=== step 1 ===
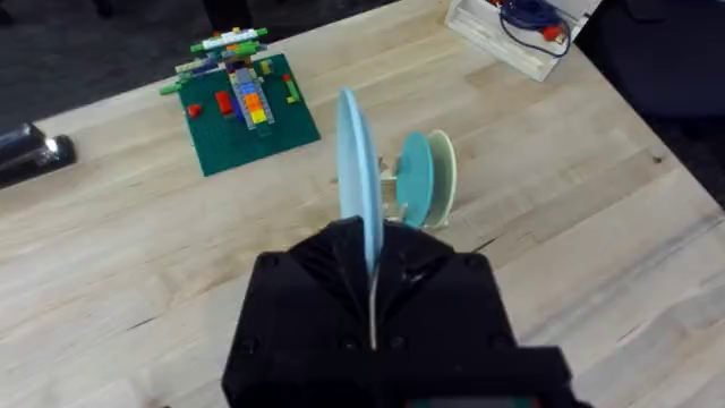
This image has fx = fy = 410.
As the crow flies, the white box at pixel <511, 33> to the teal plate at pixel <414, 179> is 33.2 cm.
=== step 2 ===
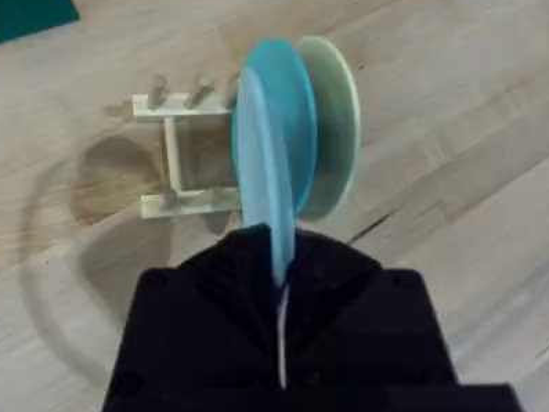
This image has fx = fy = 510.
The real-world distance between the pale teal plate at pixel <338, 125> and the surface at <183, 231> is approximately 13.8 cm.
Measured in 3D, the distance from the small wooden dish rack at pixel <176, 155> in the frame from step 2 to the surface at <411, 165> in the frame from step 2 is 18.9 cm.
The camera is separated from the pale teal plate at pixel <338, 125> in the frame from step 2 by 28.0 cm.
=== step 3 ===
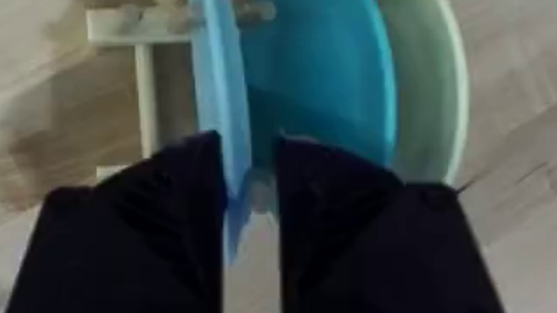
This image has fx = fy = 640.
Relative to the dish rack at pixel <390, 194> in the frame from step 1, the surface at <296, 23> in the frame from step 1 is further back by 128.7 cm.
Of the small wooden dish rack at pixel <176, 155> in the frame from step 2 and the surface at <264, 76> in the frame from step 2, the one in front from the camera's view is the surface at <264, 76> in the frame from step 2.
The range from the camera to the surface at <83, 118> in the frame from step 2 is 34.1 cm.
